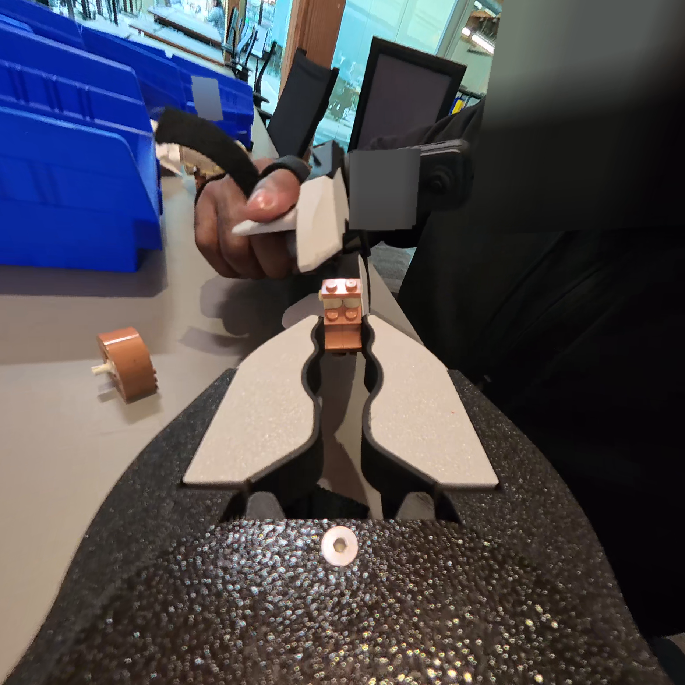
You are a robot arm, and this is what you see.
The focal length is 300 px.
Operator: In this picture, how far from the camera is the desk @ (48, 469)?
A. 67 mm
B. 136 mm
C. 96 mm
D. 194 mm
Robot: B. 136 mm
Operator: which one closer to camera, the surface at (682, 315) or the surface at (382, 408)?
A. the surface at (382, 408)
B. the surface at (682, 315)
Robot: A. the surface at (382, 408)
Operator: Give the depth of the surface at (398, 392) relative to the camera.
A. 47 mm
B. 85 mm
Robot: B. 85 mm
